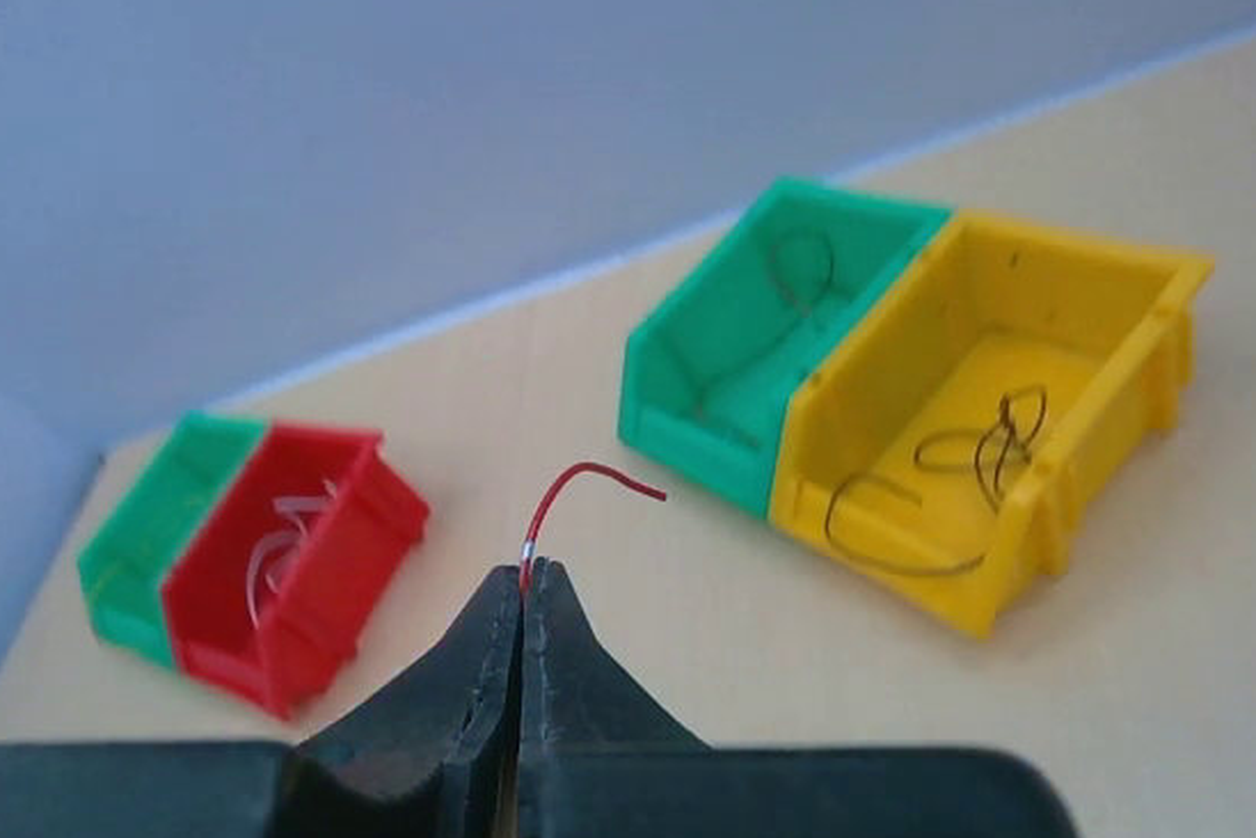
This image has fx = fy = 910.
Q: Toward the yellow bin seen at [955, 436]: must the red plastic bin seen at [323, 527] shift left or right in the frame?
A: right
Q: Is the yellow bin seen at [955, 436] too wide to go between the gripper's fingers at their full opening of 31cm? True or false?
A: False.
